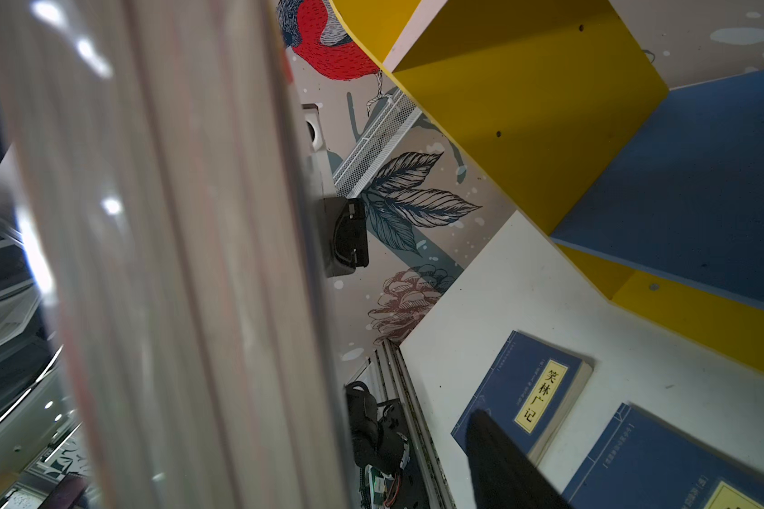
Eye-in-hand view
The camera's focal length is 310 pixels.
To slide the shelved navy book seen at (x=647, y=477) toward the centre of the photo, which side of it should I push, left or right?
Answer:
right
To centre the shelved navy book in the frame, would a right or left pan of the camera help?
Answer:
right
